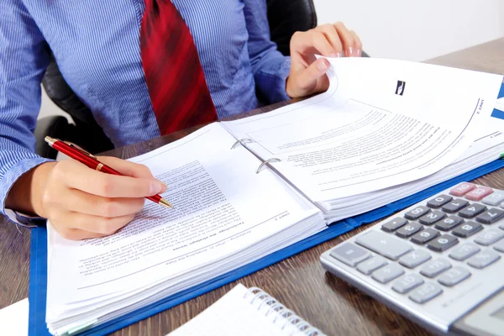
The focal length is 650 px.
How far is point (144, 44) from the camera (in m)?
0.825
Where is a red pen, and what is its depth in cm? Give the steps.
Location: (92, 161)
Edge pixels: (45, 138), (170, 205)
Span in the image = √((170 - 45)² + (205 - 138)²) = 142 px
Actual span ≈ 12.5 cm
Depth = focal length · actual span / span in the image = 650 · 12.5 / 142 = 57.2 cm
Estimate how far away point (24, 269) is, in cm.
55.5
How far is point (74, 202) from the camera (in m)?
0.560
